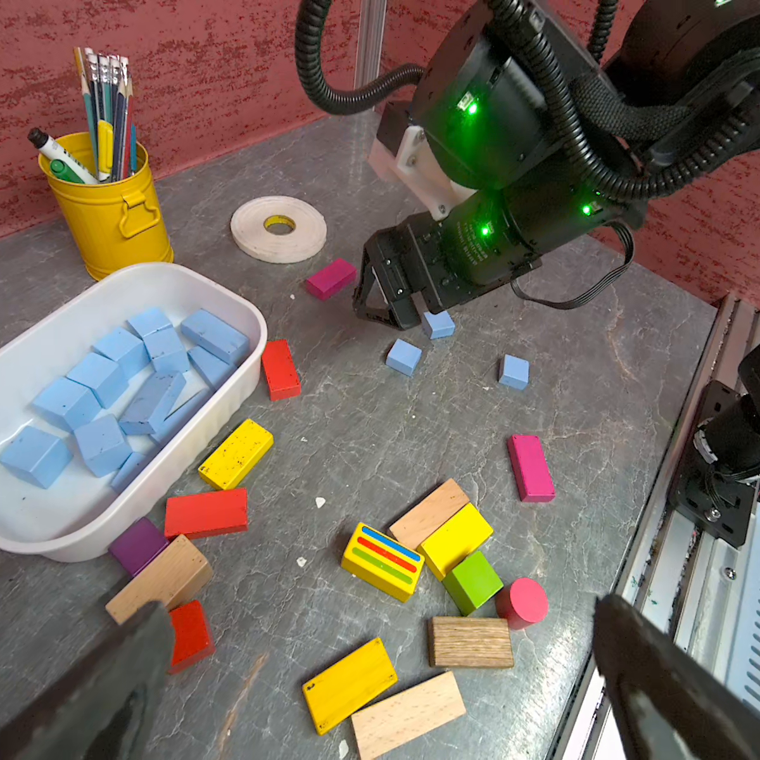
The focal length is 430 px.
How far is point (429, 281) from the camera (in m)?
0.297
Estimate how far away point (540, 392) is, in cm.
48.3
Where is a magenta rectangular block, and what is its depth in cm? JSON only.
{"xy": [536, 489], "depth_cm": 39.3}
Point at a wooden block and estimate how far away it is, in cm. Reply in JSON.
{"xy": [169, 581], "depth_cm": 29.2}
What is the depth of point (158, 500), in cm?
35.0
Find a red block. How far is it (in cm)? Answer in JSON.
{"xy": [203, 515], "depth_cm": 33.5}
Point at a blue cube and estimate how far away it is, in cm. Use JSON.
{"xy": [38, 455], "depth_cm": 32.6}
